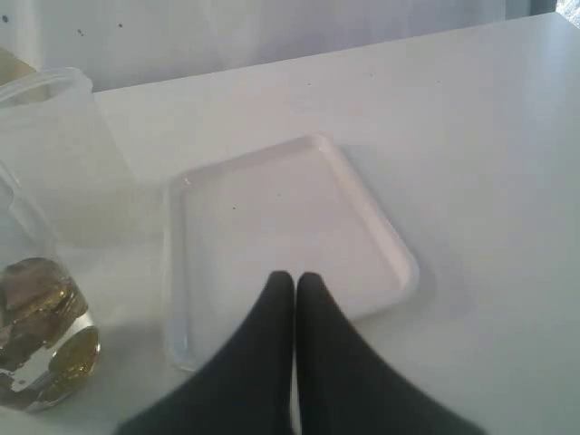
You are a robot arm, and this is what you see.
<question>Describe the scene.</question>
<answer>A shallow white tray sits empty on a pale tabletop. At the left are clear containers, one of them holding something brown and shiny. A dark gripper reaches in from the bottom edge.</answer>
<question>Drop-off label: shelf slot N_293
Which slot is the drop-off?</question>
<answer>The drop-off is shelf slot N_293.</answer>
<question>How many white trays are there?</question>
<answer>There is one white tray.</answer>
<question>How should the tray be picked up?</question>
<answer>Grip its raised rim and keep it level.</answer>
<question>Give me the depth of the tray located at (271, 208). No need to be exact.</question>
<answer>0.43 m</answer>
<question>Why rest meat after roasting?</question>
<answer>So the juices redistribute.</answer>
